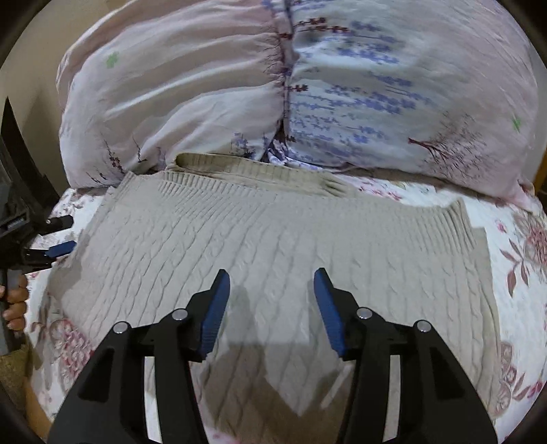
<question>Please compute the straight-line distance between the point at [201, 382] and the knitted sweater at [274, 246]. A rough figure will do. Use a full sentence.</question>
<answer>The point at [201, 382] and the knitted sweater at [274, 246] are 11 cm apart.</answer>
<question>From the camera's point of view, is the knitted sweater at [274, 246] or the point at [317, 205] farther away? Use a full sentence.</question>
<answer>Checking the point at [317, 205] against the knitted sweater at [274, 246], the farther from the camera turns out to be the point at [317, 205].</answer>
<question>Where along the depth axis is the point at [297, 323], counting from the camera? A rough figure will do. Use a full sentence.</question>
<answer>Looking through the camera, the point at [297, 323] is about 12 cm away.</answer>
<question>Which is further into the scene, the point at [372, 62] or the point at [201, 382]? Use a full sentence.</question>
<answer>Between the point at [372, 62] and the point at [201, 382], the greater distance from the camera belongs to the point at [372, 62].</answer>
<question>If I'm looking through this camera, how far away is the point at [198, 100]? A rough figure will do. Use a full sentence.</question>
<answer>In this image, the depth of the point at [198, 100] is roughly 20 cm.</answer>
<question>dist the point at [372, 62] to the point at [317, 205]? A rough figure will do. Use a full sentence.</question>
<answer>The point at [372, 62] and the point at [317, 205] are 16 cm apart.</answer>
<question>Find the depth of the point at [309, 306]. A rough figure will do. Use a full sentence.</question>
<answer>Looking through the camera, the point at [309, 306] is about 13 cm away.</answer>
